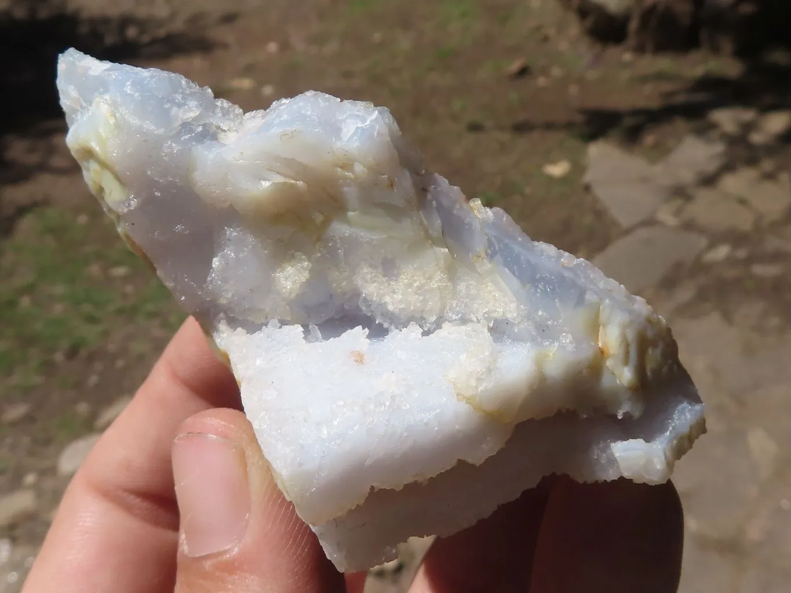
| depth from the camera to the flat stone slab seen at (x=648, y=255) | 8.4 feet |
